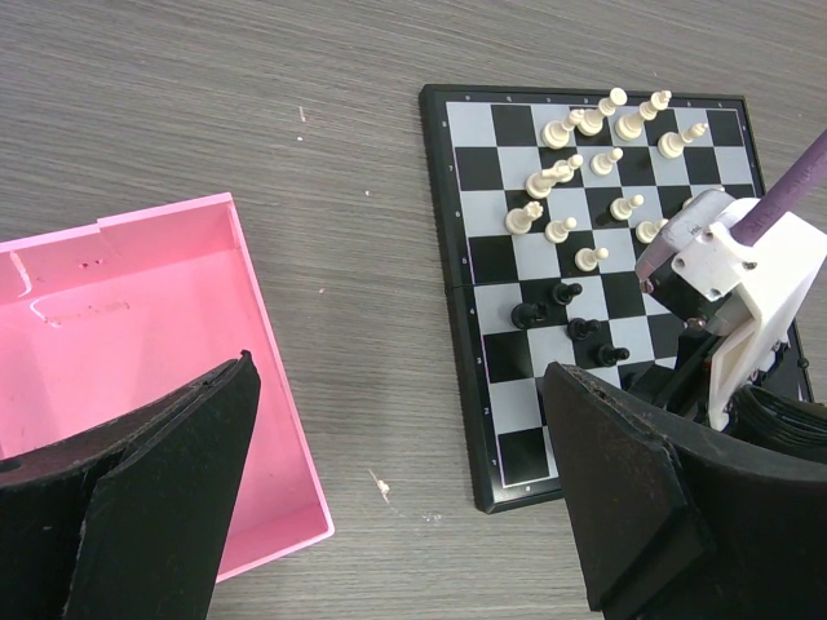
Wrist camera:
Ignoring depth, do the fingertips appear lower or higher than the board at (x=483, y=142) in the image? lower
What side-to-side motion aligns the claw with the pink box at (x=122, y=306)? 16.1 centimeters to the left
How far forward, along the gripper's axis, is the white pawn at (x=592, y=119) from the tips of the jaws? 25.5 centimeters
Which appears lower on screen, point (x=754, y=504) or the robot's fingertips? point (x=754, y=504)
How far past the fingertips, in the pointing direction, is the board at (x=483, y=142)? 22.8 centimeters
